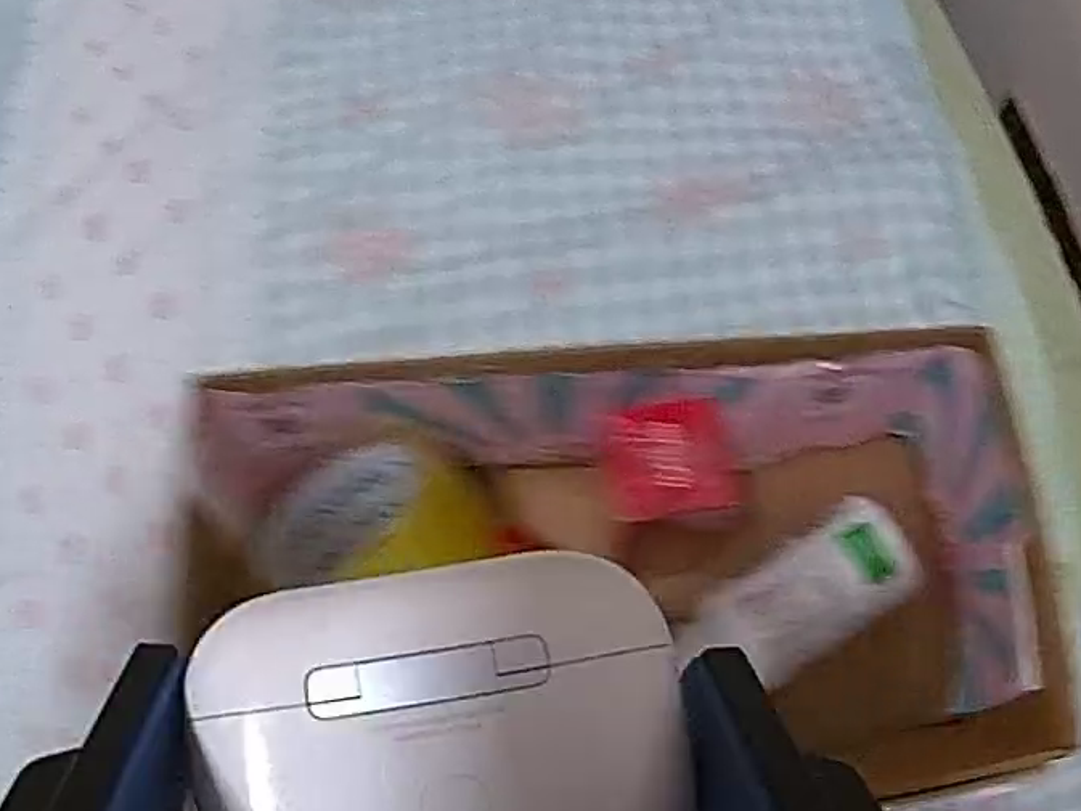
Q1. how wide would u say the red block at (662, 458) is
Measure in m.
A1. 0.049 m

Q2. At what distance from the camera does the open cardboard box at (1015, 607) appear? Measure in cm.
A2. 32.2 cm

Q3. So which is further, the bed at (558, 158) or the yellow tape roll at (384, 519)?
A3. The bed

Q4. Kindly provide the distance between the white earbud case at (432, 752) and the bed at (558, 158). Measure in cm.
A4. 46.0 cm

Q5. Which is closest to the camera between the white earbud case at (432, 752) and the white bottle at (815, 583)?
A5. The white earbud case

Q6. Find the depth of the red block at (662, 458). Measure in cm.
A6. 33.7 cm

